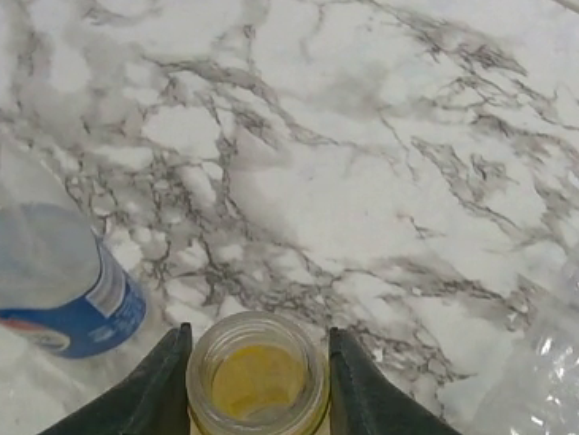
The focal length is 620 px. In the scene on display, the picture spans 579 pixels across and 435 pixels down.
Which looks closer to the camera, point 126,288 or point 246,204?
point 126,288

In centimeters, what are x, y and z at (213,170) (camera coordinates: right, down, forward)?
(-5.1, -3.1, 42.5)

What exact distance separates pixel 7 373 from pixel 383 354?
0.23m

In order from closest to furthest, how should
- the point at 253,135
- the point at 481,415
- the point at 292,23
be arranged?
the point at 481,415 → the point at 253,135 → the point at 292,23

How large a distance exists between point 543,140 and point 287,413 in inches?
14.01

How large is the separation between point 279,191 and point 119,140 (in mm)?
119

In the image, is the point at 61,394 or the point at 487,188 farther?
the point at 487,188

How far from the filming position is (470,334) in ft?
1.23

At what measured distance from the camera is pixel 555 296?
1.256 ft

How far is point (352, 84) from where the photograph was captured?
45.2cm

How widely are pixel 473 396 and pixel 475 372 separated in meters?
0.01

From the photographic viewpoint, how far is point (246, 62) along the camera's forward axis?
462 millimetres

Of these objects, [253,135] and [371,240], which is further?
[253,135]

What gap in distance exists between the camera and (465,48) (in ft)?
1.52

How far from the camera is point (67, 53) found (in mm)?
469

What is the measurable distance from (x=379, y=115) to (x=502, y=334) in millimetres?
170

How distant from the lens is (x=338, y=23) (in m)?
0.47

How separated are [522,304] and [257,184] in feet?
0.61

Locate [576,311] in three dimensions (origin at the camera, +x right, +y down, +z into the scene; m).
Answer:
(0.177, 0.058, 0.378)

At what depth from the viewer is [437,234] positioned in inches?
15.83

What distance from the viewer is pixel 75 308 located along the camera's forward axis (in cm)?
25.0

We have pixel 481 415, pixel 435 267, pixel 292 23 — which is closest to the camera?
pixel 481 415

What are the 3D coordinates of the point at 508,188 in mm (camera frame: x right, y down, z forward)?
(146, -19, 415)
